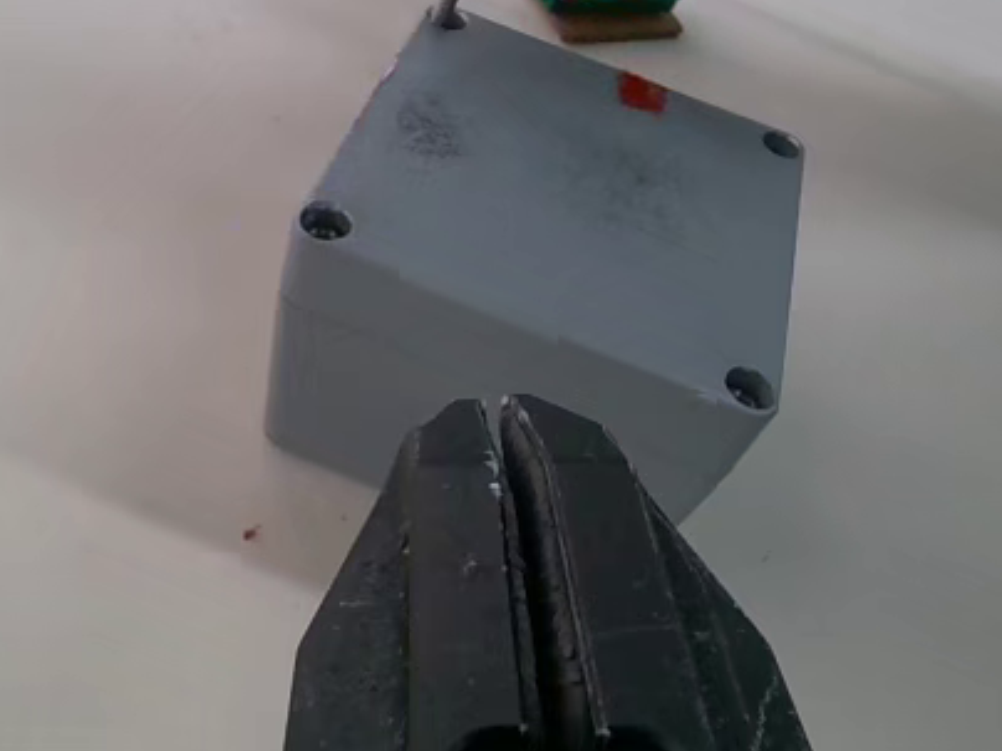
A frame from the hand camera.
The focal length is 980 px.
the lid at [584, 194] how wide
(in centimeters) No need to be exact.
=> 7 centimeters
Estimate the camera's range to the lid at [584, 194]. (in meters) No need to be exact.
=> 0.15 meters
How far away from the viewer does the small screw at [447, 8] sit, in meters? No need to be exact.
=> 0.16 meters
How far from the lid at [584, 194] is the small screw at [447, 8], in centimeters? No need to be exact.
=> 4 centimeters
